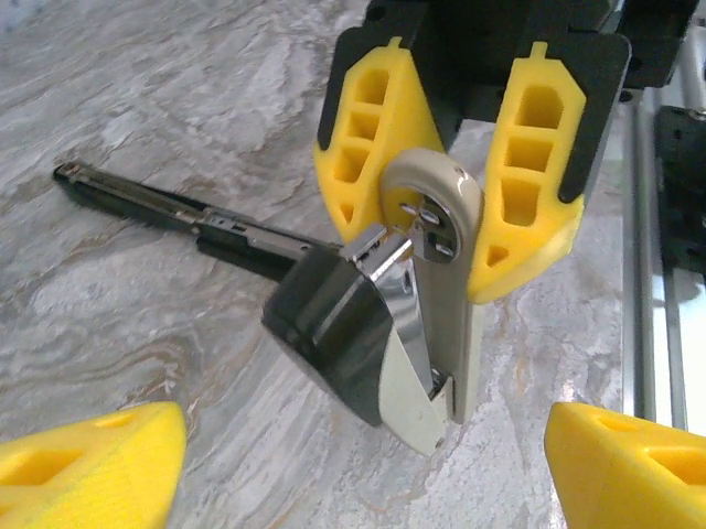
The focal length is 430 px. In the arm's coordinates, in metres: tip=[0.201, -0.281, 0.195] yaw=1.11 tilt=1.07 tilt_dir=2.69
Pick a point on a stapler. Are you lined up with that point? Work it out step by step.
Stapler: pixel (402, 342)
Going straight down, the gripper lands at: (370, 517)
Gap right in the picture: about 0.011 m
Gap up in the picture: about 0.032 m
Picture right, in the arm's axes = (cos(yaw), sin(yaw)) = (cos(1.11), sin(1.11)) = (0.445, 0.896)
Picture up, in the arm's axes = (-sin(yaw), cos(yaw)) = (-0.896, 0.445)
Move = gap right * picture right + gap up * picture up = 0.011 * (0.445, 0.896) + 0.032 * (-0.896, 0.445) = (-0.024, 0.024) m
New position = tip + move = (0.201, -0.281) + (-0.024, 0.024) = (0.177, -0.257) m
Distance to move = sqrt((-0.024)^2 + 0.024^2) = 0.034 m
Lined up (within 0.02 m)? 0.034 >= 0.02, so no
